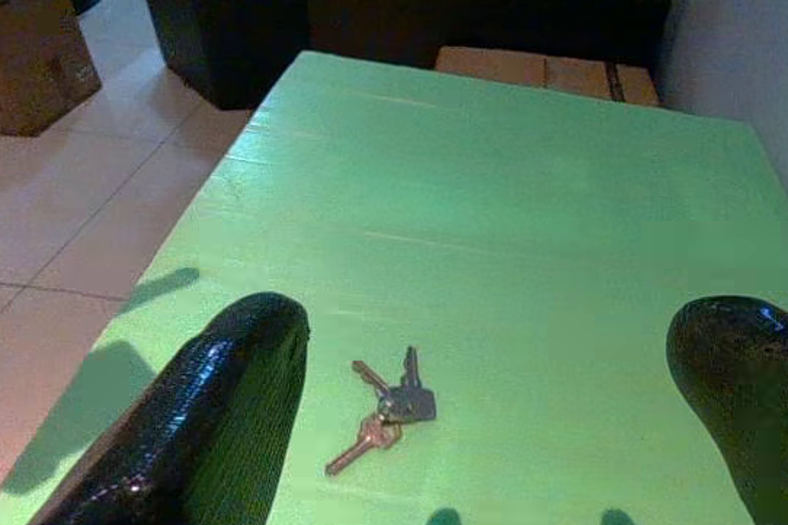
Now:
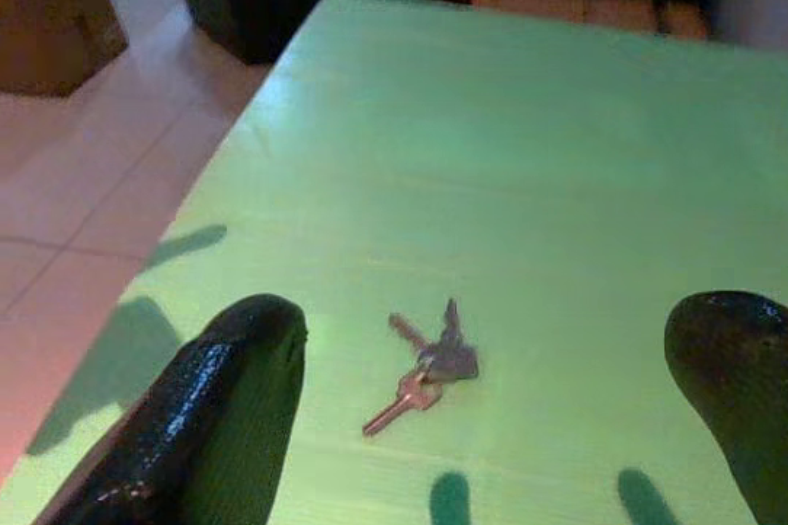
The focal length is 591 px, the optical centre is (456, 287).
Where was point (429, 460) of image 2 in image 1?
[388, 498]
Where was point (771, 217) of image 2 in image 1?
[706, 271]
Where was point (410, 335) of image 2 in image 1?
[372, 380]
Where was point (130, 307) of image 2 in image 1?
[104, 351]
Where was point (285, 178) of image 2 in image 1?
[257, 229]
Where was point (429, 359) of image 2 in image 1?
[390, 403]
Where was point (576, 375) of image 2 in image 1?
[526, 418]
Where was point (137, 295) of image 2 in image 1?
[111, 339]
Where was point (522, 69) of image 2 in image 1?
[483, 129]
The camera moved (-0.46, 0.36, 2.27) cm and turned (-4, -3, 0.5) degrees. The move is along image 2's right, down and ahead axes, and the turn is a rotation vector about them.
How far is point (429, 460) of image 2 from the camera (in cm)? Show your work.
In image 1: (388, 498)
Lens distortion: small
With the camera's turn undone = (388, 498) rotated by (4, 3, -0.5) degrees = (422, 452)
Parallax in y = 452 − 460 = -8 px, too small to triangulate
Estimated depth ≈ 23.2 cm
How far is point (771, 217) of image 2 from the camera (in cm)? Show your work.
In image 1: (706, 271)
Lens distortion: small
With the camera's turn undone = (706, 271) rotated by (4, 3, -0.5) degrees = (744, 226)
Parallax in x = 744 − 771 = -27 px
Pixels from centre = 744 − 456 = 288 px
Depth = (focal length × move right − pixels from centre × move ahead) / parallax = (591 × (-0.46) − 288 × 2.27) / (-27) = (-271.86 − 653.76) / (-27) = -925.62 / (-27) = 34.3 cm
